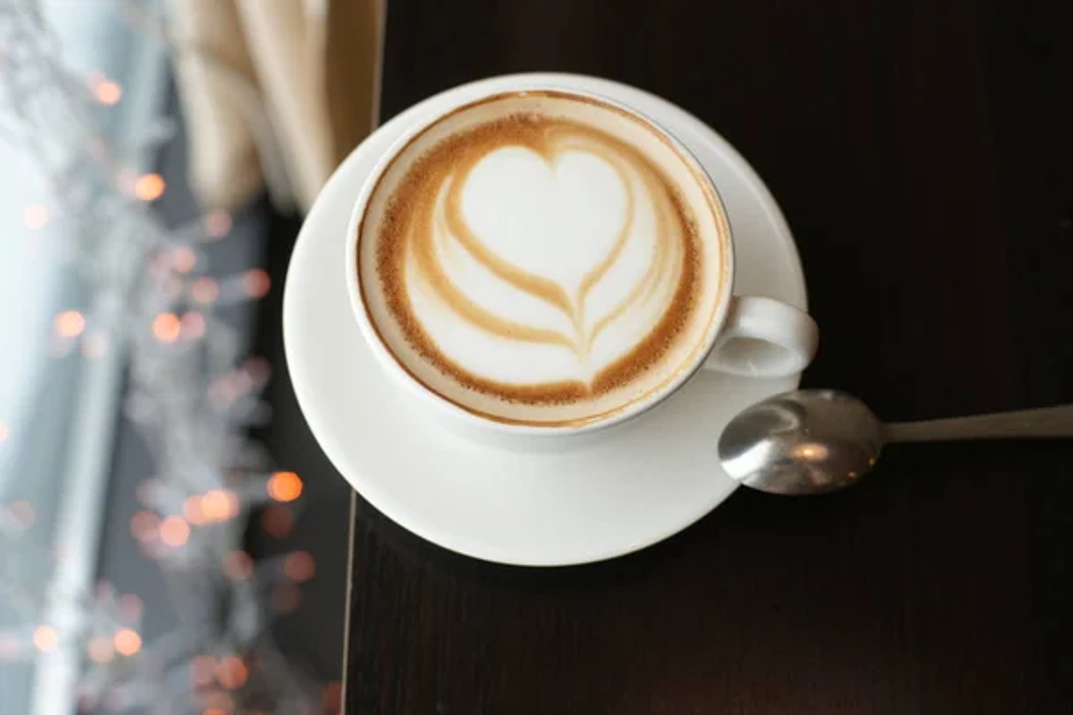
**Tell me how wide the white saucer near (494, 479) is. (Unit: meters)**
Somewhere near 0.145 meters.

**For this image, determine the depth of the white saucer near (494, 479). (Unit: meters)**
Roughly 0.432 meters.

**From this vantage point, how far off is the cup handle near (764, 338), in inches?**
I'd say 16.4 inches.

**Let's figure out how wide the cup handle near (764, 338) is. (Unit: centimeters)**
Around 2.2 centimeters, I'd say.

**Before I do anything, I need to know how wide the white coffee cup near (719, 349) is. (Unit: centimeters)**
I'd say 9.3 centimeters.

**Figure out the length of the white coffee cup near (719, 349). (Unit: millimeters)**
Roughly 131 millimeters at its longest.

